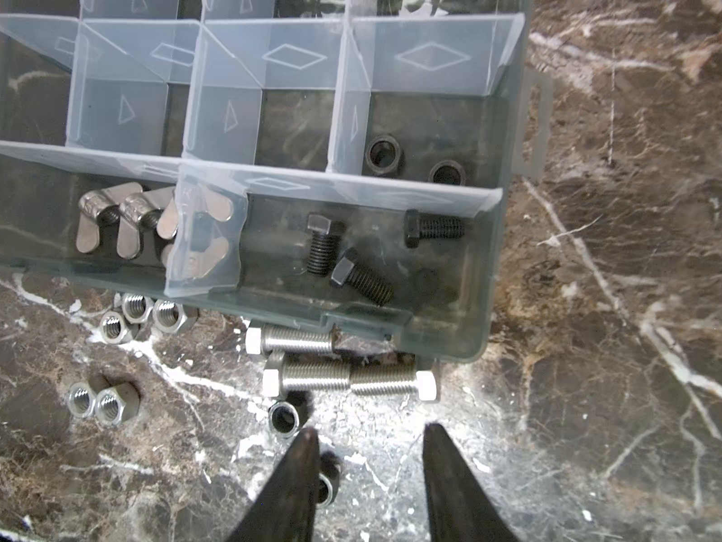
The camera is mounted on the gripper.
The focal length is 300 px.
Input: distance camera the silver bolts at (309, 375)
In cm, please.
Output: That's 17.8 cm.
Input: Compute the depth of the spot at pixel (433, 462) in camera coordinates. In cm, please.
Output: 7.8 cm or so.
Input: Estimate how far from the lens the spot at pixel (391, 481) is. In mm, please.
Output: Roughly 183 mm.
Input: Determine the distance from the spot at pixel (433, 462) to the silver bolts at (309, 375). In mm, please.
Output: It's about 111 mm.
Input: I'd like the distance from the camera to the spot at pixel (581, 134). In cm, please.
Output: That's 16.1 cm.
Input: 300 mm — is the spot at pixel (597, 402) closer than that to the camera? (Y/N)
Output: Y.
